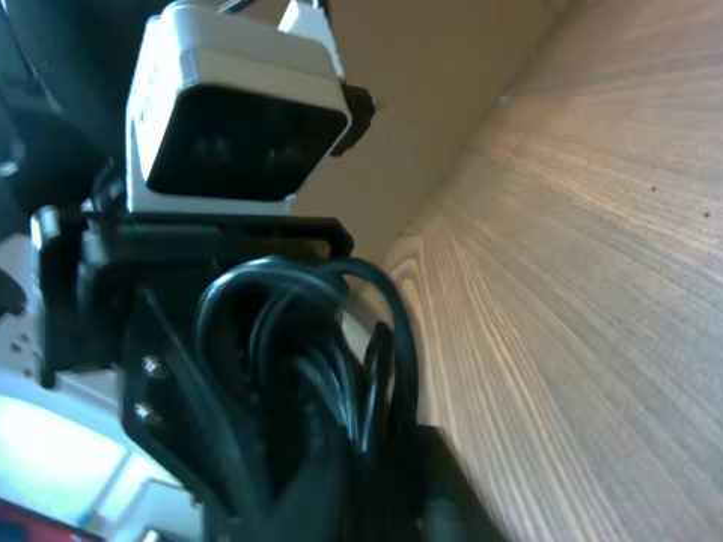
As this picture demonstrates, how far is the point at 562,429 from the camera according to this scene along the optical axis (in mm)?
303

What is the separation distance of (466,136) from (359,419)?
33.86 inches

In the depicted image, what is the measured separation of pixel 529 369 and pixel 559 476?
0.09 m

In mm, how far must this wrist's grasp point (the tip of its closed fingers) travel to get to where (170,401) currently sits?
73

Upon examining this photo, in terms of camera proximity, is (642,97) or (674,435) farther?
(642,97)

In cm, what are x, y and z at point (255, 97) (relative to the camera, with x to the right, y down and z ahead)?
(-2.3, -3.9, 11.0)

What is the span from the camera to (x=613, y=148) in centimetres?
42.8

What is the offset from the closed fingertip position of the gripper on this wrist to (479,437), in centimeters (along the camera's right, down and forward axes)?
(8.7, 9.5, 28.1)

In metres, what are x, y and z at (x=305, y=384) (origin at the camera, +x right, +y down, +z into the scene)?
(-0.014, 0.029, 0.127)

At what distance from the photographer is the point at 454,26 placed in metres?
0.82

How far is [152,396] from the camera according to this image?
138 mm

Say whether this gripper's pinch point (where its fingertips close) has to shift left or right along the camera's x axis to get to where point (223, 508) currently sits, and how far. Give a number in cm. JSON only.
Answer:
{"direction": "left", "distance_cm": 4.0}

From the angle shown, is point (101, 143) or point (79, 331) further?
point (101, 143)

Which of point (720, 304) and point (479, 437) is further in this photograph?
point (479, 437)

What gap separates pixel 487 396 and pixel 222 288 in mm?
321

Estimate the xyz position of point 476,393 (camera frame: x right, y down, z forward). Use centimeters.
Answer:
(9.9, 10.5, 41.4)

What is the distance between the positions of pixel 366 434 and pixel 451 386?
0.39 metres

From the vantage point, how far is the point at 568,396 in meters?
0.31

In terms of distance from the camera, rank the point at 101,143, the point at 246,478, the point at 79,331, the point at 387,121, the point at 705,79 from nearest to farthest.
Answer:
the point at 246,478 < the point at 79,331 < the point at 101,143 < the point at 705,79 < the point at 387,121

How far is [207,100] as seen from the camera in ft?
0.35

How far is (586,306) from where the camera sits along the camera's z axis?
0.35 metres

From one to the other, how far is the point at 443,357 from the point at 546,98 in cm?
39.3

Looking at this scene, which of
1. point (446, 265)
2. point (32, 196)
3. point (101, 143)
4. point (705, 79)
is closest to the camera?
point (101, 143)

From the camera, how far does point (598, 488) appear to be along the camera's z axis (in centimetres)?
25.6

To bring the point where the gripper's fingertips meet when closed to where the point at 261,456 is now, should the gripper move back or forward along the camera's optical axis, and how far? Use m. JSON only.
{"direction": "forward", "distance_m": 0.021}

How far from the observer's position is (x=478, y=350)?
451 mm

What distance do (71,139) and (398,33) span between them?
733mm
